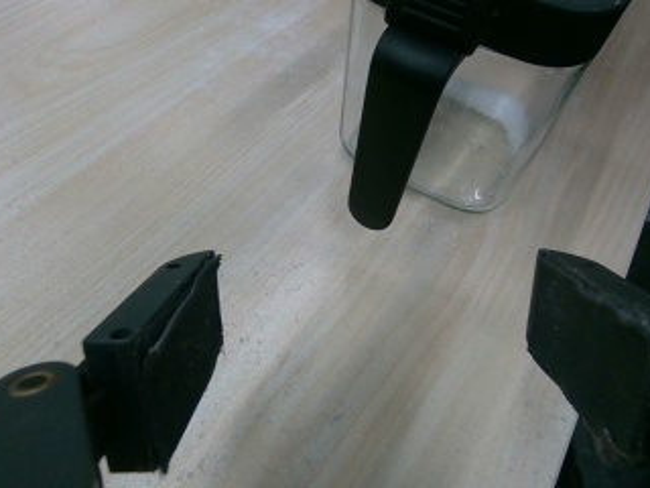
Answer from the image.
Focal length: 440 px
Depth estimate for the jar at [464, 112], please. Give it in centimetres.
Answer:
The camera is 13.6 cm from the jar at [464, 112].
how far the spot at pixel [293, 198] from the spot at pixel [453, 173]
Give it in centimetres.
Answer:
Roughly 6.0 cm in a straight line.
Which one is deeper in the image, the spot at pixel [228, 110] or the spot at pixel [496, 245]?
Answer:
The spot at pixel [228, 110], by depth.
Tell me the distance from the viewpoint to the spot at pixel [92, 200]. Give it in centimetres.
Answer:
Maybe 16.5 cm.
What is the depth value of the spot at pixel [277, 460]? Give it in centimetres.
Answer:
The camera is 12.1 cm from the spot at pixel [277, 460].
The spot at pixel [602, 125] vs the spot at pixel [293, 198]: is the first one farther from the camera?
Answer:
Yes.
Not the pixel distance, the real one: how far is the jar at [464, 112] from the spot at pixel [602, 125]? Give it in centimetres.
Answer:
Around 11.2 cm.
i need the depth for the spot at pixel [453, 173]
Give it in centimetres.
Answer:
It's 15.7 cm away.
